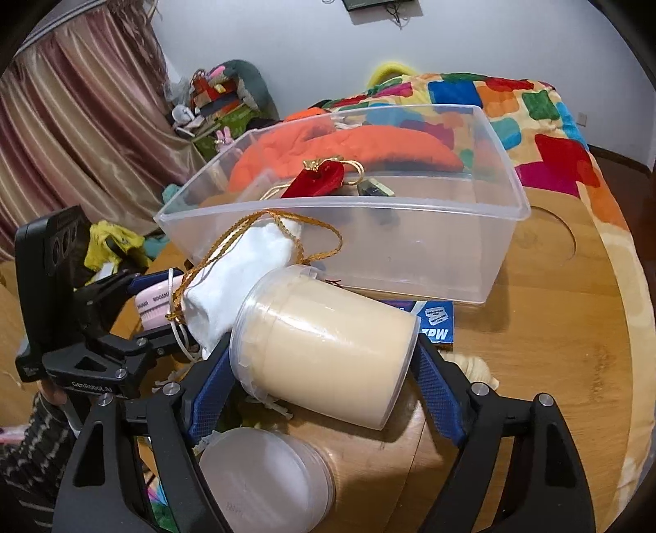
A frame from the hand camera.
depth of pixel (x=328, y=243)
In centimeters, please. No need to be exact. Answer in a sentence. The camera is separated from pixel (x=328, y=243) by 14 centimeters.
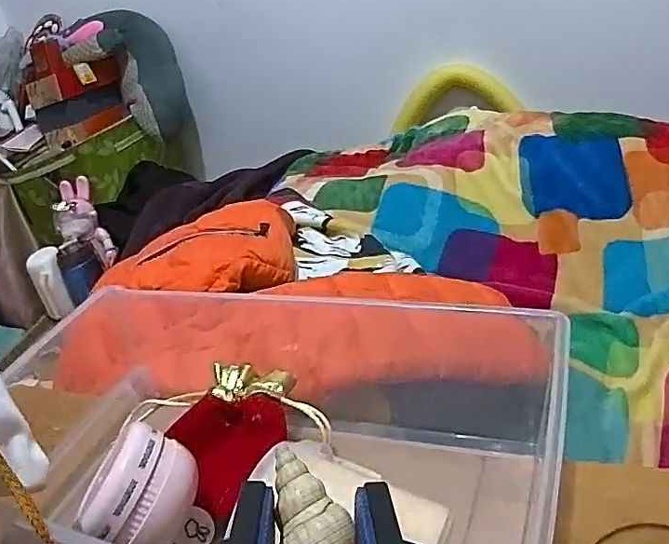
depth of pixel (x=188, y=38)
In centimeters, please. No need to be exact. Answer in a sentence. The camera is separated from pixel (x=188, y=38) by 176 centimeters.
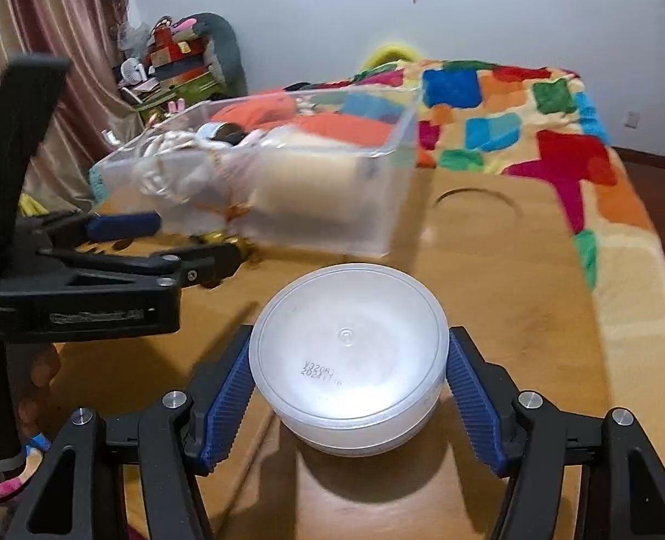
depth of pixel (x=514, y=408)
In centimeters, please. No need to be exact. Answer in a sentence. The camera is separated from pixel (x=514, y=408) by 7 centimeters.
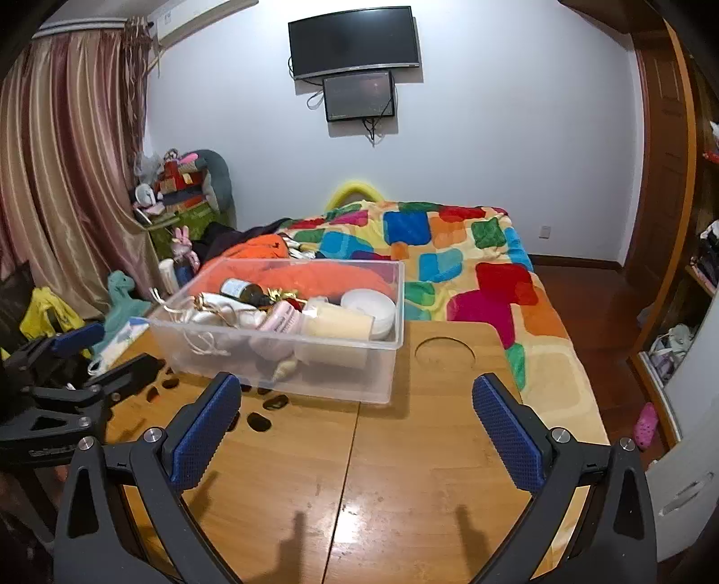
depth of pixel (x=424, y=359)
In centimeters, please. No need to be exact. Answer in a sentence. The camera is separated from pixel (x=424, y=359) by 29 centimeters.
